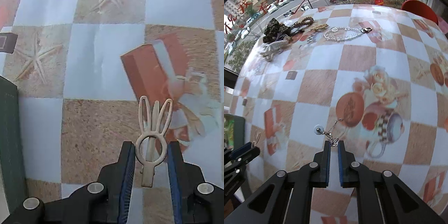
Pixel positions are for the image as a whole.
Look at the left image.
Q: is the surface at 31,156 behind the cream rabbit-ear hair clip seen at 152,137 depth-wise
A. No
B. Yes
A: B
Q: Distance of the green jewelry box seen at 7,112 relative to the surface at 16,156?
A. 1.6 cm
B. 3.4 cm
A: B
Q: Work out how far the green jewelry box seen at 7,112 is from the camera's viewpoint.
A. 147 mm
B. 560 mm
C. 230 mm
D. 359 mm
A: A
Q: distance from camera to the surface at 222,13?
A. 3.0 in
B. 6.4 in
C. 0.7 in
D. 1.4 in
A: B
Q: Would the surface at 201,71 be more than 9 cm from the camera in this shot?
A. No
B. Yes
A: B
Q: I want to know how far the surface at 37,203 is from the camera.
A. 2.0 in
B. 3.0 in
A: B
